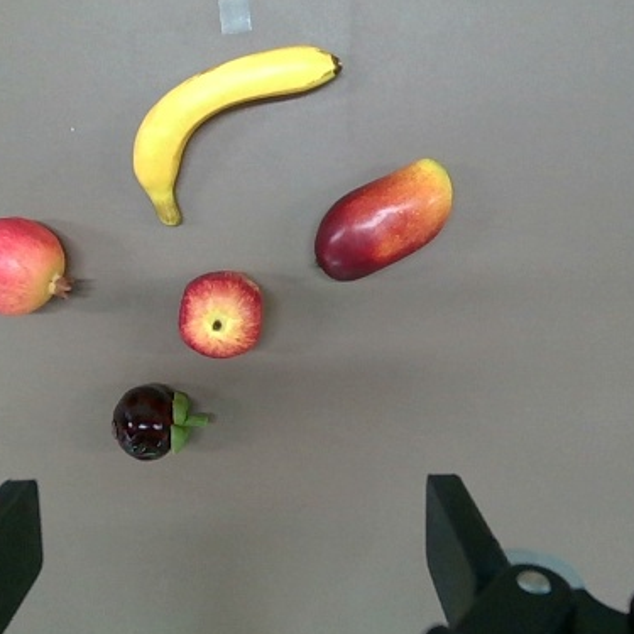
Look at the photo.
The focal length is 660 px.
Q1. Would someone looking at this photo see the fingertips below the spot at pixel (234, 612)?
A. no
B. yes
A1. A

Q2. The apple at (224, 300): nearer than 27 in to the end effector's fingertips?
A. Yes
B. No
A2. A

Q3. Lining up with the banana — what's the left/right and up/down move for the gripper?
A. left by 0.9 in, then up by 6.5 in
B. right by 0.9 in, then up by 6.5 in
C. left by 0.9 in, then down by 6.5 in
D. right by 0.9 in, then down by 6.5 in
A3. B

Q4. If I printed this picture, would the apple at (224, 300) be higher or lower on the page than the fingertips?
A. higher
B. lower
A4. A

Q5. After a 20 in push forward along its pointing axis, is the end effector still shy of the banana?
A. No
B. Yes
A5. A

